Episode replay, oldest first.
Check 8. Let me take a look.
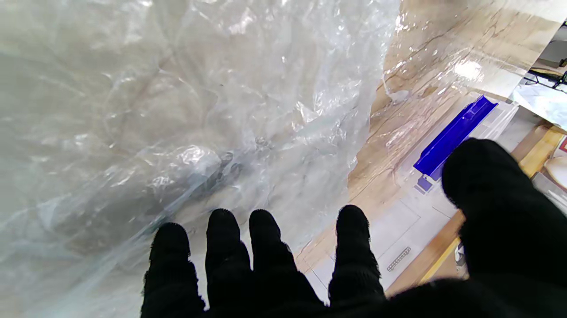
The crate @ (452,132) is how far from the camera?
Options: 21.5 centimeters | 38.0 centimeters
38.0 centimeters
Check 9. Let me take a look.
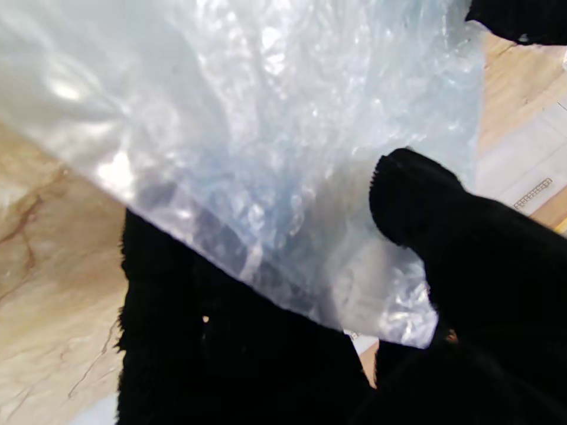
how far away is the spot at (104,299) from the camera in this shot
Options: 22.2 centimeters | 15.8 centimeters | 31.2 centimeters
22.2 centimeters
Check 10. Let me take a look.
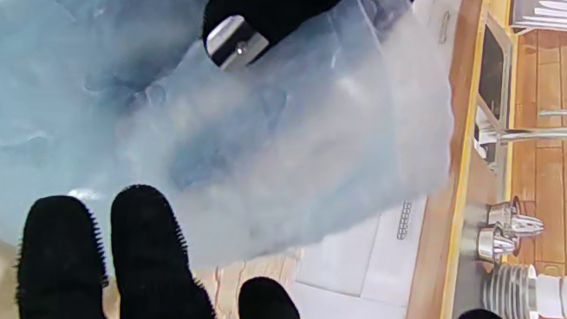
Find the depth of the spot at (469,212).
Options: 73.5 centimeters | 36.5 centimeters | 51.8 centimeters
51.8 centimeters
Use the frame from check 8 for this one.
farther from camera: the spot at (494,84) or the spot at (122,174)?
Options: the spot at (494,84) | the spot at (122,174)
the spot at (494,84)
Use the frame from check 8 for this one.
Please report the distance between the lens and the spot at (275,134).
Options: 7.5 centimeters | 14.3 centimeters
14.3 centimeters
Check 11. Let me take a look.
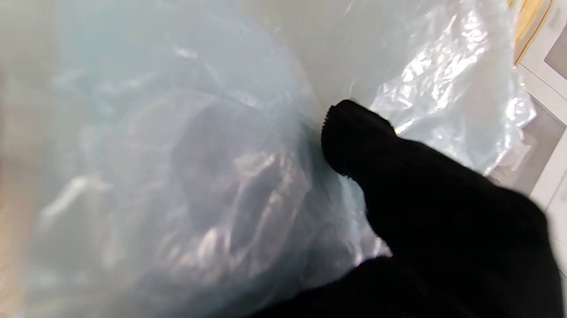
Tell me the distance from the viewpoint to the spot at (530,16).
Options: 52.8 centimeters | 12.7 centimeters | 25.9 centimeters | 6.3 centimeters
52.8 centimeters
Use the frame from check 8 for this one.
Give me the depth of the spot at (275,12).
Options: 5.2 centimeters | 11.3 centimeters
11.3 centimeters
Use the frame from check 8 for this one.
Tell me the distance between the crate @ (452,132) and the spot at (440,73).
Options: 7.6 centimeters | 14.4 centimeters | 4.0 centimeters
14.4 centimeters
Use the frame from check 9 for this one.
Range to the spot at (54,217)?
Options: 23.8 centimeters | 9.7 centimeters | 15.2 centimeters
15.2 centimeters
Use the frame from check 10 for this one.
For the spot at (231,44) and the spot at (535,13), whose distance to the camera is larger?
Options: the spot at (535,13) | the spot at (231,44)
the spot at (535,13)
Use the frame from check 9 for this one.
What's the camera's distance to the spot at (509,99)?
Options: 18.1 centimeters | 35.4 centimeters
35.4 centimeters
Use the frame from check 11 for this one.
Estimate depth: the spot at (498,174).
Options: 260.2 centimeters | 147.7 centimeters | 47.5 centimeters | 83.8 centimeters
47.5 centimeters
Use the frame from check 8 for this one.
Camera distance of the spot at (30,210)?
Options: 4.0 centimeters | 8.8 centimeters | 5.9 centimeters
8.8 centimeters
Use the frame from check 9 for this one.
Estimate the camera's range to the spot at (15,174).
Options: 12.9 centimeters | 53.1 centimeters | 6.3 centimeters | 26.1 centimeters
12.9 centimeters
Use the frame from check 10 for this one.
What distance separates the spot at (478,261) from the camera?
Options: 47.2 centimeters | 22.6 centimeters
47.2 centimeters
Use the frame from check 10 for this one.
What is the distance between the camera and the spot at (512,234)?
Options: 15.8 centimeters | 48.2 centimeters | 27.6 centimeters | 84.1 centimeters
48.2 centimeters
